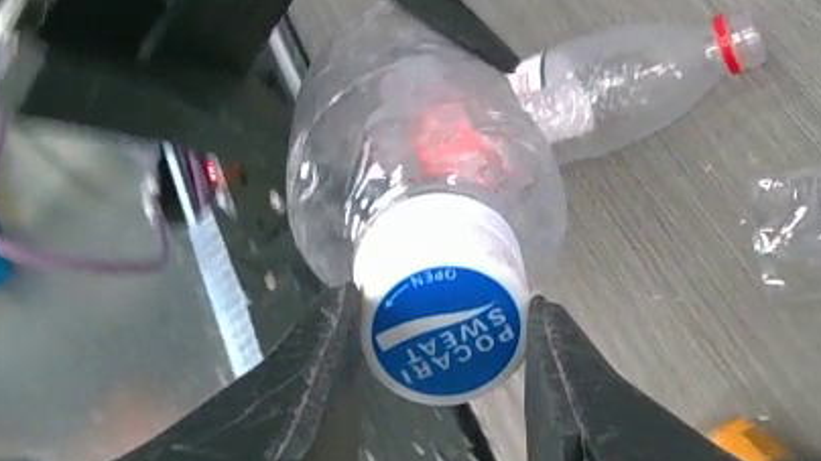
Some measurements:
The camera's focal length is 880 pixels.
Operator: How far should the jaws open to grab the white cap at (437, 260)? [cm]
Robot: 2.6
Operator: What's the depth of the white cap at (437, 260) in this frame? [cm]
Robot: 13.7
